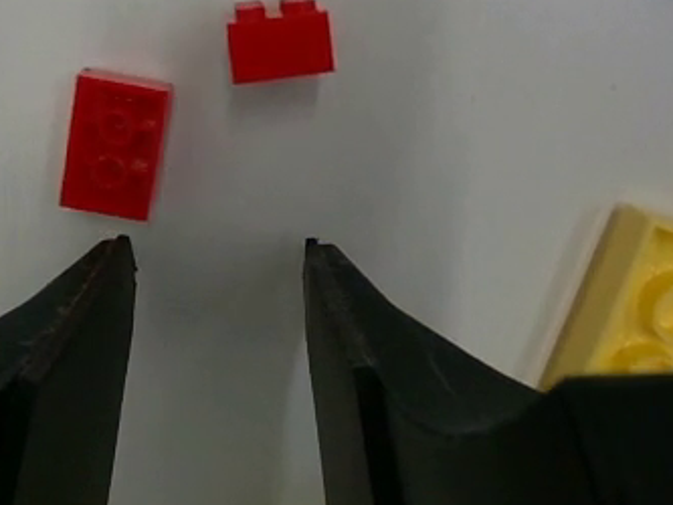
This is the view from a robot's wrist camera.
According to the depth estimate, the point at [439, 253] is 0.157 m from the camera.
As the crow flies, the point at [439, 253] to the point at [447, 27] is 0.043 m.
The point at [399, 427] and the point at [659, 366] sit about 0.109 m from each other.
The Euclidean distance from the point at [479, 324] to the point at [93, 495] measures 0.083 m.
